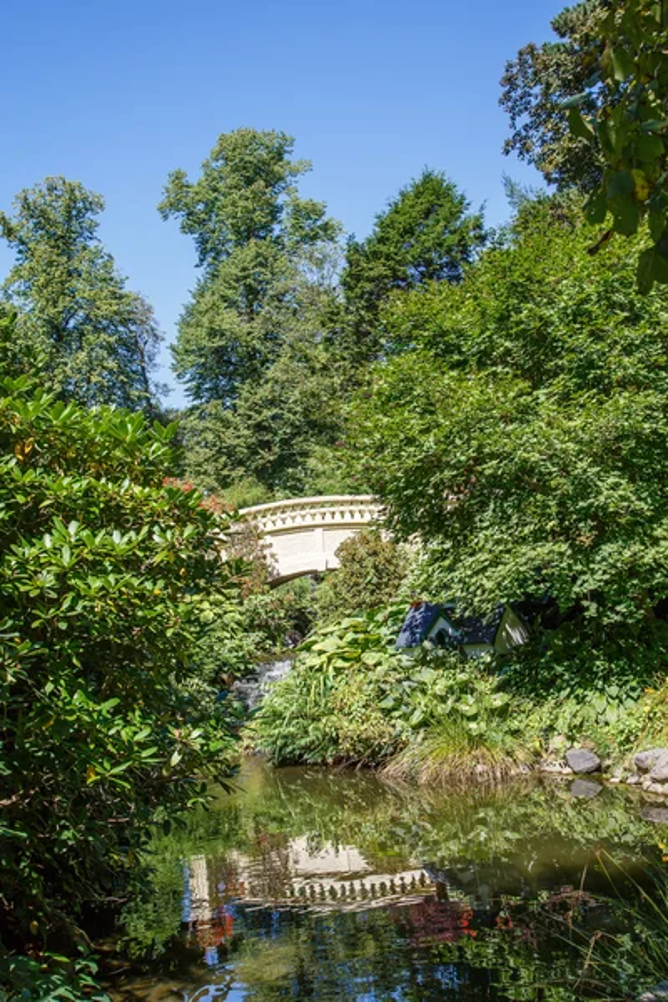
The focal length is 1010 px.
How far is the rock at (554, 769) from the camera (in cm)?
1130.5
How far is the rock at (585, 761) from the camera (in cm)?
1100.0
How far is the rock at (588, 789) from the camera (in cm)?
1024.2
